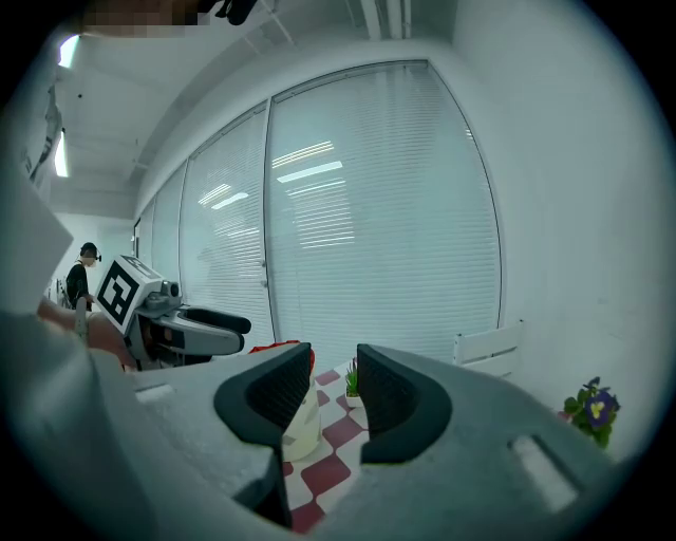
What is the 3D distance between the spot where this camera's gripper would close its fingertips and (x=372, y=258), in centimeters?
57.4

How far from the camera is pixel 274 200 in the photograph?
2.578ft

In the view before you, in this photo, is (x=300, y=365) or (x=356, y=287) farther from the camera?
(x=356, y=287)

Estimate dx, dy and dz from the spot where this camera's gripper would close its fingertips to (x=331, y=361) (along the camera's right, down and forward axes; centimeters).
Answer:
(-1.8, 42.2, 61.2)

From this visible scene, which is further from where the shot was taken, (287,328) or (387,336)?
(287,328)

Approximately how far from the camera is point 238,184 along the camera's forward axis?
33.72 inches

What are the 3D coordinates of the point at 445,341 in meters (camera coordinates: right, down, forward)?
(0.465, 0.323, 0.563)

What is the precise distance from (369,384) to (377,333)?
2.045 feet

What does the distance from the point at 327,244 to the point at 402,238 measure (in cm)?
32.3

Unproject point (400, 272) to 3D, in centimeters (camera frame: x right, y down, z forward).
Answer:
(26.3, 2.4, 62.0)

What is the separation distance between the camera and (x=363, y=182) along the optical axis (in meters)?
0.649

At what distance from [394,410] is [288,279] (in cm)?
75.4

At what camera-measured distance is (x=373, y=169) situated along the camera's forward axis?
0.633 m

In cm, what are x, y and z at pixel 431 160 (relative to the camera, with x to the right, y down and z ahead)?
(41.5, -46.2, 55.5)

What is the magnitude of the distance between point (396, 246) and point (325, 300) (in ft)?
1.276

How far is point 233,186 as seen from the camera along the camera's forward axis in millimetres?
868

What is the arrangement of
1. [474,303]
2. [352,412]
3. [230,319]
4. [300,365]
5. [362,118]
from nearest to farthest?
[300,365] → [230,319] → [352,412] → [474,303] → [362,118]

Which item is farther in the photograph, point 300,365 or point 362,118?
point 362,118

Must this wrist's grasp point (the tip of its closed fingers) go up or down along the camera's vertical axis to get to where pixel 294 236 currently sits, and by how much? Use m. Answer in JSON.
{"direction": "up", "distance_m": 0.200}

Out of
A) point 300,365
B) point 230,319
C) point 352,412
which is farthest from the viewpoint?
point 352,412

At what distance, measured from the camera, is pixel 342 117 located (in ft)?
2.172

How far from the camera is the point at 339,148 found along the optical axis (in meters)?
0.674

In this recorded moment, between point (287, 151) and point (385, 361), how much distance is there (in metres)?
1.017

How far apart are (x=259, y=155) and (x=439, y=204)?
1027 millimetres

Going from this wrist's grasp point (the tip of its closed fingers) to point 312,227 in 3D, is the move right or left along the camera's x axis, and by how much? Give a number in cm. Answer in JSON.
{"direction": "left", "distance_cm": 10.5}

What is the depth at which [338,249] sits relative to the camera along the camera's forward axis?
27.31 inches

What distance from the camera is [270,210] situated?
0.792m
